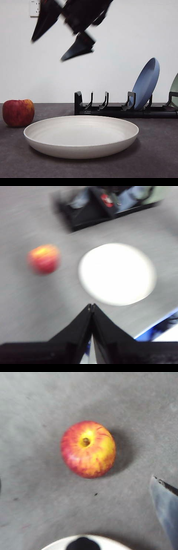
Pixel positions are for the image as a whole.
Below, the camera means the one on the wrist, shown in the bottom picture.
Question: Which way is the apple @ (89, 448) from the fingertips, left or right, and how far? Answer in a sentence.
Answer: In the left-right direction, the apple @ (89, 448) is displaced from the claw by 1.0 centimetres right.

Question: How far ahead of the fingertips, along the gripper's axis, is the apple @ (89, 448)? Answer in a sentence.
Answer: The forward distance from the fingertips along the tool axis to the apple @ (89, 448) is 12.0 centimetres.

